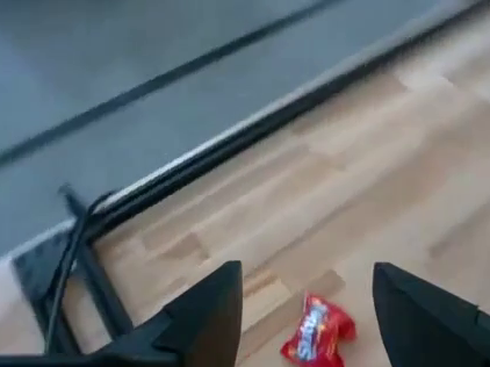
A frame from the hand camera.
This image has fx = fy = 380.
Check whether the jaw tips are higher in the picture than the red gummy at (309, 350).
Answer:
yes
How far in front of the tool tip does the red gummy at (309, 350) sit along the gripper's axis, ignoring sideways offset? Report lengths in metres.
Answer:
0.189
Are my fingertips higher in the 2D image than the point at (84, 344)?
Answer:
yes
